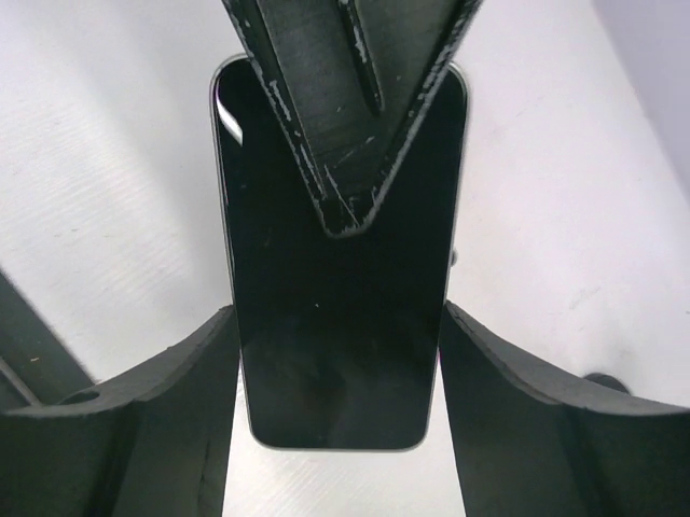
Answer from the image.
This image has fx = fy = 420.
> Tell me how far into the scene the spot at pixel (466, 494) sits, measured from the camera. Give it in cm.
roughly 11.1 cm
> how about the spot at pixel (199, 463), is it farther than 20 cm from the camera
no
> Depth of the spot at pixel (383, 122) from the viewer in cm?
roughly 10.7 cm
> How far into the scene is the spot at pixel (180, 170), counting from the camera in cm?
roughly 32.1 cm
